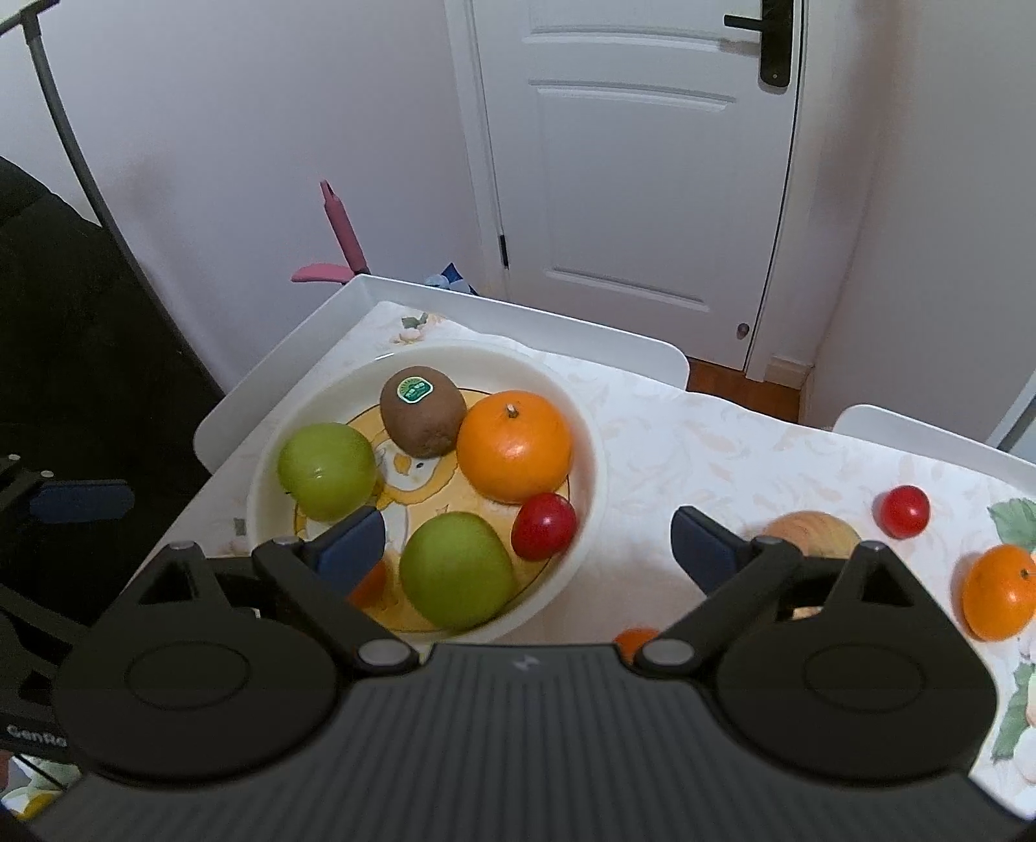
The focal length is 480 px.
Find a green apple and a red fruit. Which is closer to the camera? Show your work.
Green apple: pixel (456, 570), depth ≈ 18.6 cm
Red fruit: pixel (542, 526), depth ≈ 21.7 cm
Compare the depths: 18.6 < 21.7
Closer: green apple
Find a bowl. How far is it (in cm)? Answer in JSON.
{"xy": [580, 420], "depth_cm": 26.0}
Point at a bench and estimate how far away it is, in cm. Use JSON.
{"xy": [712, 446], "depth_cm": 27.4}
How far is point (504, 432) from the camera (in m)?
0.233
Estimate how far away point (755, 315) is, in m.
1.172
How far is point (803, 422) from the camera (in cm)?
114.4
